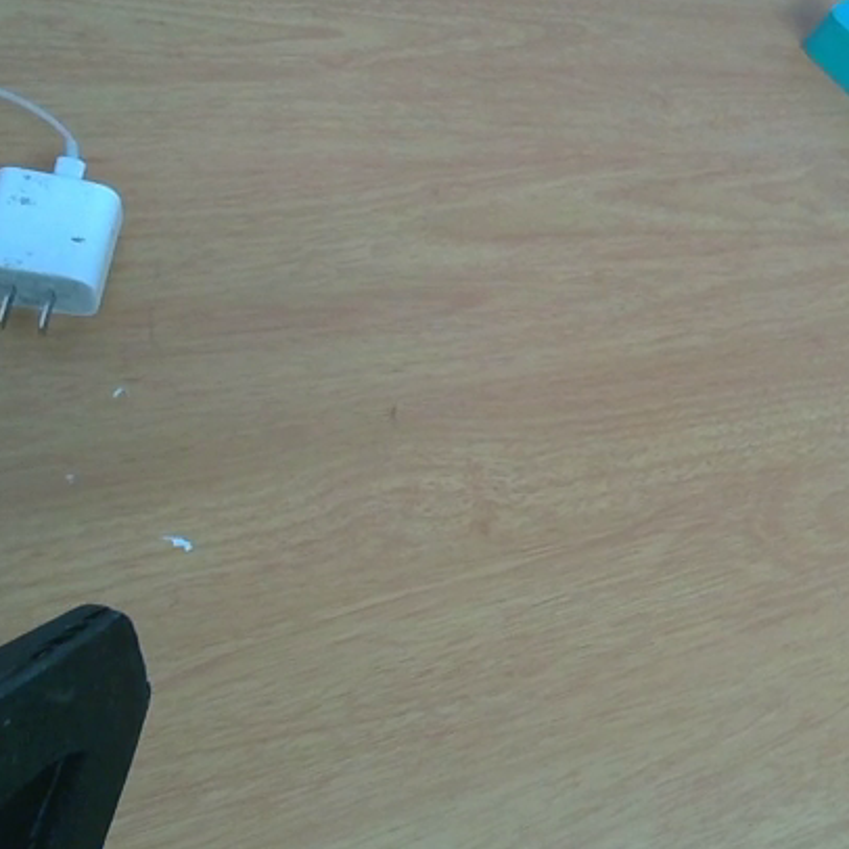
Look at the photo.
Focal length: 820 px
I need the distance between the fingertips and the plug at pixel x=47, y=235.
Answer:
0.262 metres, roughly.
